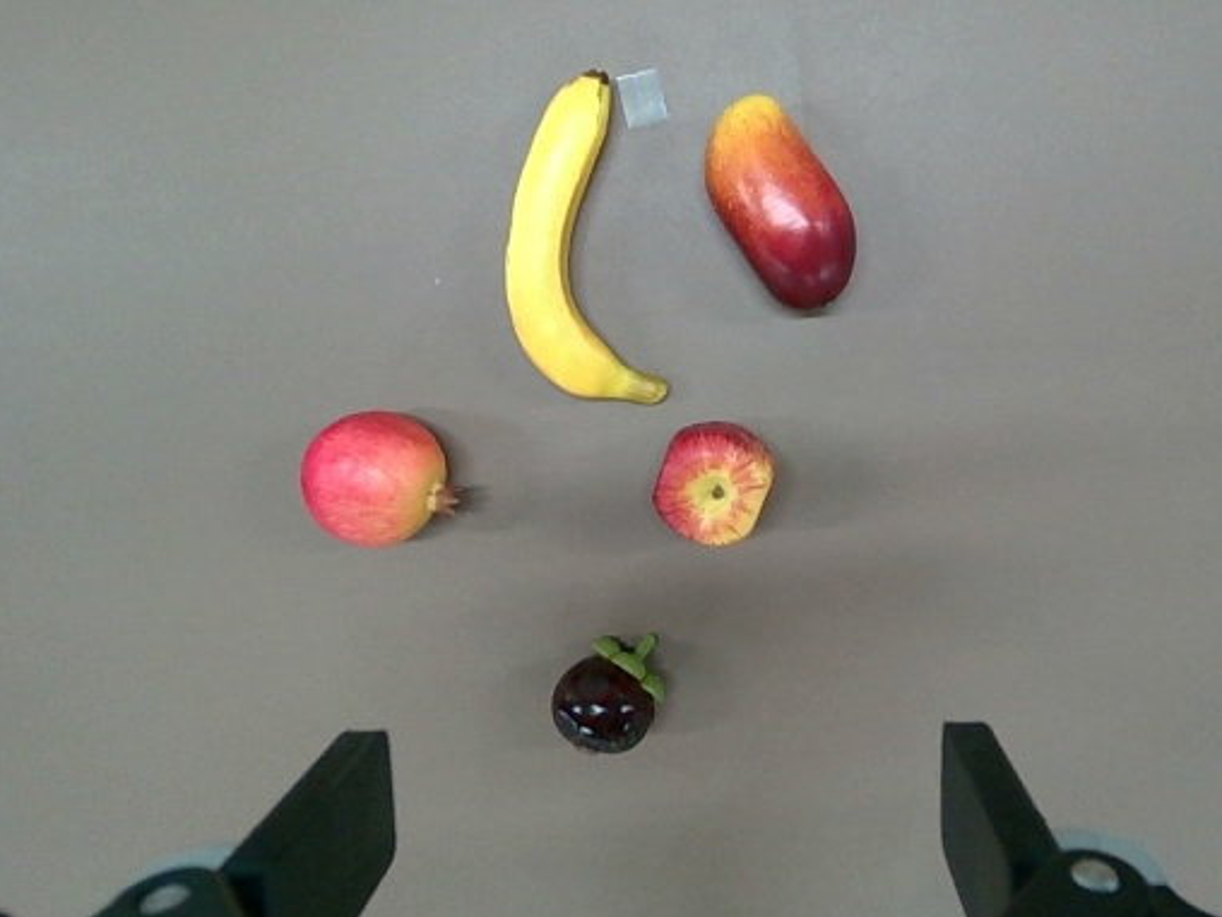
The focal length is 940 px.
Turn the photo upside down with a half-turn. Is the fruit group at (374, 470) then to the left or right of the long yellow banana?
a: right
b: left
a
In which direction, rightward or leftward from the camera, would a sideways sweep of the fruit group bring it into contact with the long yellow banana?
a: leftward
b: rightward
b
